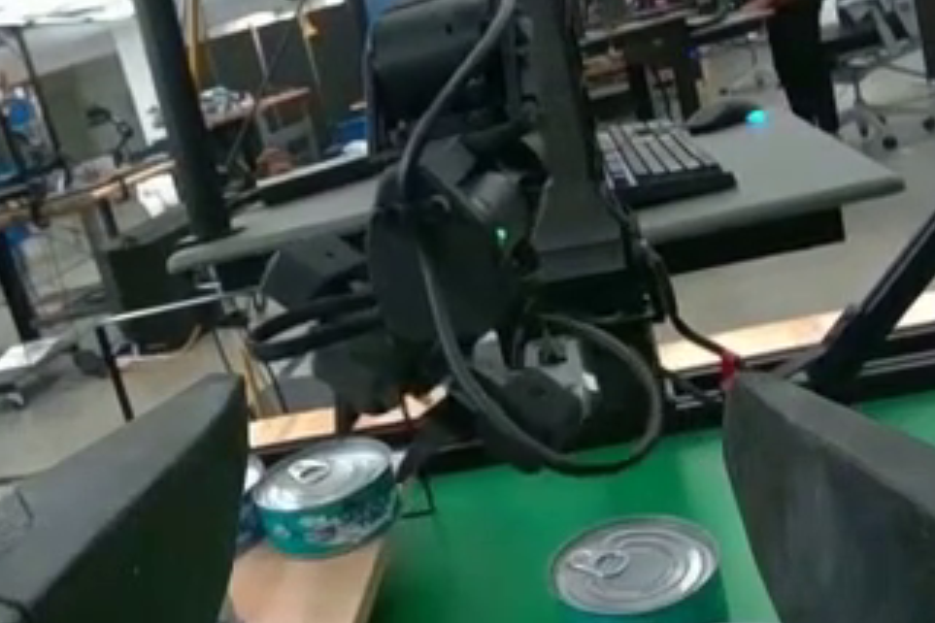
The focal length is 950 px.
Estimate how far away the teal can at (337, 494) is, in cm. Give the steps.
Physical size ≈ 8.0 cm
Edges: (263, 520), (393, 476)
Apparent size = √((393 - 263)² + (520 - 476)²) = 137 px
Distance = focal length × physical size / apparent size = 950 × 8.0 / 137 = 55.5 cm
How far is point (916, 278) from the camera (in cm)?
61.1
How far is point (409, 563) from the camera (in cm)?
59.1
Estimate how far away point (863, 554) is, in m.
0.079
